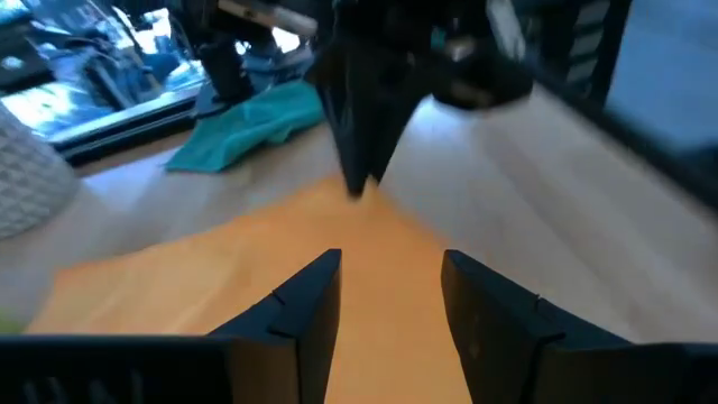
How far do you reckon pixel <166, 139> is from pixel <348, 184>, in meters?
0.447 m

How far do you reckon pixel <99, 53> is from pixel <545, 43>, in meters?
1.980 m

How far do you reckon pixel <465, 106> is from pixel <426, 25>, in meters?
0.073 m

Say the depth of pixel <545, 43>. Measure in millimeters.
550 mm

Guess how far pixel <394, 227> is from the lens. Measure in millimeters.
299 mm

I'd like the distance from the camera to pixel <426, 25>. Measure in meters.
0.194 m

